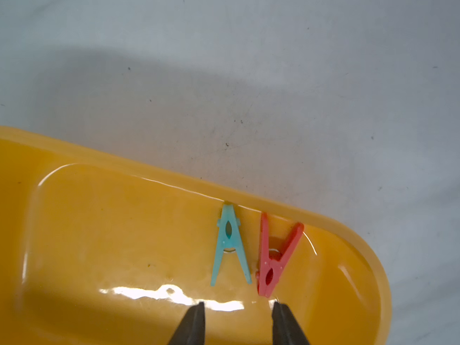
To reach the red clothespin at (275,260), the hand has to go right.
Only counting the approach direction, the storage box at (92,246) is forward of the fingertip plane by 0.072 m.
The Euclidean distance from the gripper fingertips to the teal clothespin at (232,246) is 0.076 m.
